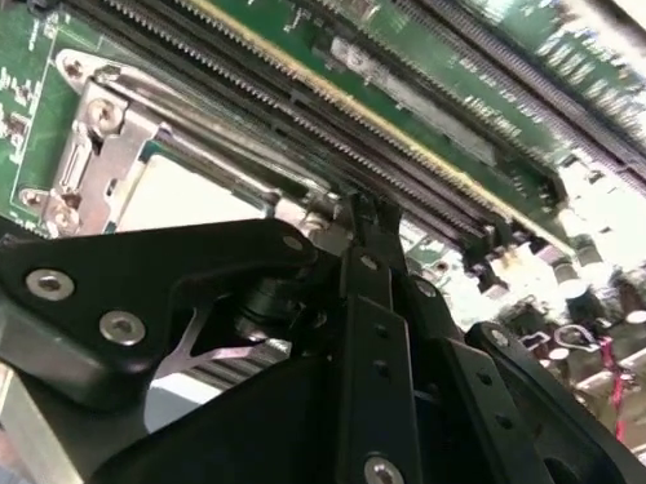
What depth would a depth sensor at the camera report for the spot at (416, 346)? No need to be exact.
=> approx. 11 cm
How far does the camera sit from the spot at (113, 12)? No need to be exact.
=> approx. 13 cm
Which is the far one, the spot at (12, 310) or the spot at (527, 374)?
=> the spot at (527, 374)
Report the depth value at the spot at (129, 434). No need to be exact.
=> approx. 7 cm
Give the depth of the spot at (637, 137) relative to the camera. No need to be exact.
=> approx. 13 cm
